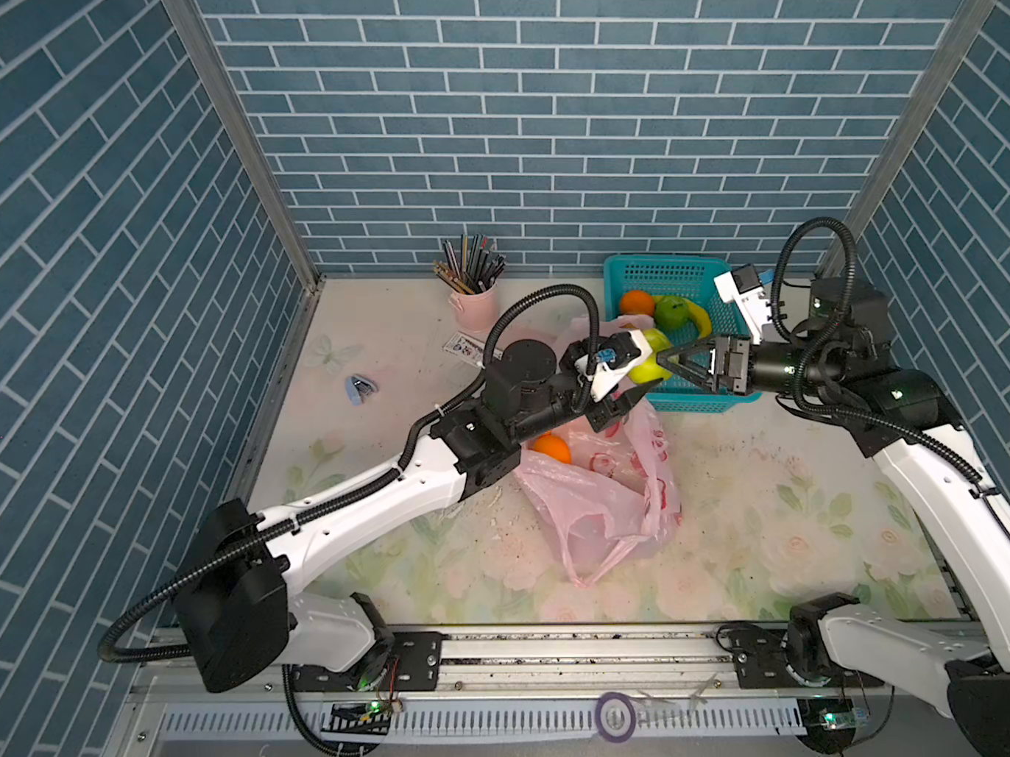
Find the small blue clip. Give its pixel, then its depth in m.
(358, 387), 1.022 m
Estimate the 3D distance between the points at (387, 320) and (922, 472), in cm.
97.2
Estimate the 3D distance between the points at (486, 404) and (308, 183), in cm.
74.7
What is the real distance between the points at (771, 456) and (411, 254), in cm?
85.5
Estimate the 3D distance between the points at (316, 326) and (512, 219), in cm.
47.5
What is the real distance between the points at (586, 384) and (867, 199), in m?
0.82
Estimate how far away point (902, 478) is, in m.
0.48
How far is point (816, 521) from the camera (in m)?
0.89
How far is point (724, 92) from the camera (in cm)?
93.9
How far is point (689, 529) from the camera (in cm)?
87.5
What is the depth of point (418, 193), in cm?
110.0
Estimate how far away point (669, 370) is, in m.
0.62
